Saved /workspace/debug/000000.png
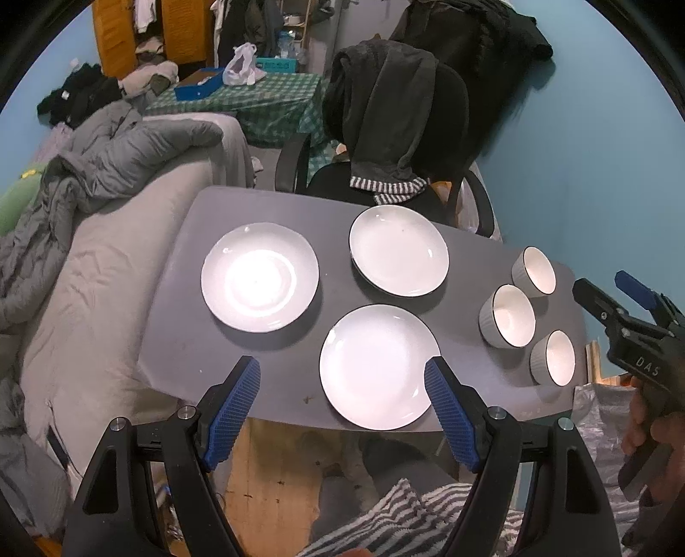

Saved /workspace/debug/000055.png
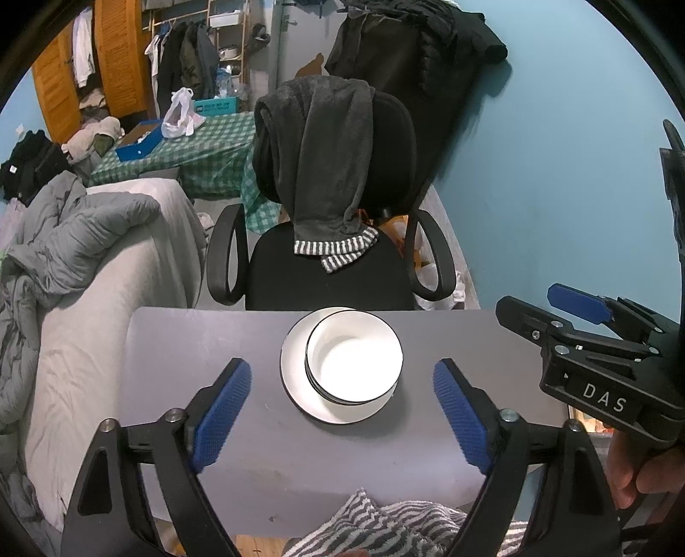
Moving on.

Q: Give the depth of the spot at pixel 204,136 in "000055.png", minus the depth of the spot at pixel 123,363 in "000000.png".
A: 0.639 m
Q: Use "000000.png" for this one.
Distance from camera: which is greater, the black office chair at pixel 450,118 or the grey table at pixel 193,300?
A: The black office chair
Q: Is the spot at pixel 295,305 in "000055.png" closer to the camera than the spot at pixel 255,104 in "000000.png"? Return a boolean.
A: True
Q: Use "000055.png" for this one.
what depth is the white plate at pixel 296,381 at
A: Roughly 0.352 m
